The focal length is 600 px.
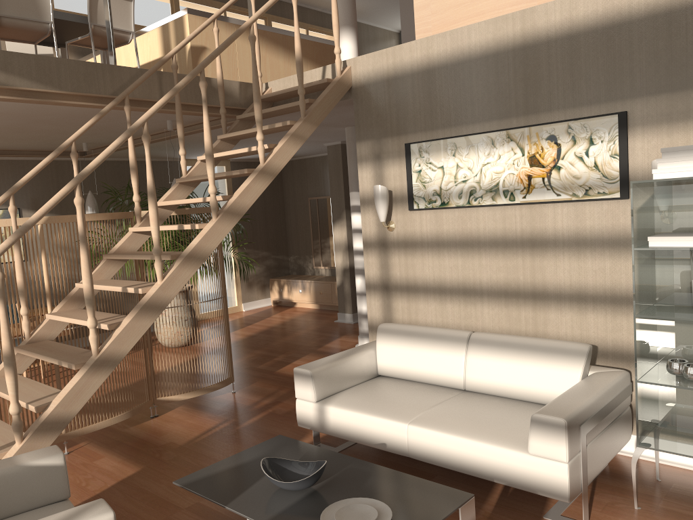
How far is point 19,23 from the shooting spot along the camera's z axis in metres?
4.72

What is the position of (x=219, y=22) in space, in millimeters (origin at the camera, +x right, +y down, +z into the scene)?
(-1320, -2467, 6242)

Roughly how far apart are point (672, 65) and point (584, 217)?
93 cm

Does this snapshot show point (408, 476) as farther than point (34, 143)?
No

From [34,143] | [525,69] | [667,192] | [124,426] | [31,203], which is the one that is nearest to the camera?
[667,192]

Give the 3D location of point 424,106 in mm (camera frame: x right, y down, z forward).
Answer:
(553, -1084, 4243)

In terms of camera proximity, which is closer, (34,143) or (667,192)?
(667,192)

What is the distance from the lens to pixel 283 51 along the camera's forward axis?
6901mm

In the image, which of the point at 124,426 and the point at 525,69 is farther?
the point at 124,426

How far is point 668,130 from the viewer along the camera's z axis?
3236 mm

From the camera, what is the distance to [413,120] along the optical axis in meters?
4.32

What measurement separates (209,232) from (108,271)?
3.23 ft

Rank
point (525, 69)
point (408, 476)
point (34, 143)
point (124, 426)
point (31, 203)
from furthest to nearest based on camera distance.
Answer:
point (31, 203), point (34, 143), point (124, 426), point (525, 69), point (408, 476)

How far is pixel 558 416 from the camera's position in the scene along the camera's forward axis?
2.68 m

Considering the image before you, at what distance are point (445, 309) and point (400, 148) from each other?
1.23 meters

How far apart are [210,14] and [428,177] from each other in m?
3.34

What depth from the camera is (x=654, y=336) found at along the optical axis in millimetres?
3097

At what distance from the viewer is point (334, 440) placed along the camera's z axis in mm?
4069

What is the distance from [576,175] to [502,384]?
1.31m

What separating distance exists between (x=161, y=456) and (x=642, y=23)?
12.9 feet

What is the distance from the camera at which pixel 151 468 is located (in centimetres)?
381

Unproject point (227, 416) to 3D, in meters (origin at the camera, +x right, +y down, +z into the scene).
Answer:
(-0.93, 1.22, 4.69)

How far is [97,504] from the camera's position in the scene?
2.15m
